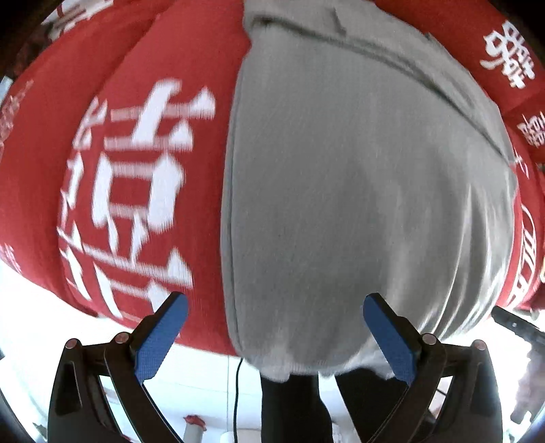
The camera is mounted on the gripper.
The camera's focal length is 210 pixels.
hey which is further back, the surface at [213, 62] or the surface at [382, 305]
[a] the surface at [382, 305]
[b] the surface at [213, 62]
[b] the surface at [213, 62]

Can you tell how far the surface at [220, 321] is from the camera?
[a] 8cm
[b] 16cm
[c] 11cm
[b] 16cm

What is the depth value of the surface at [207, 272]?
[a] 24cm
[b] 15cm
[b] 15cm

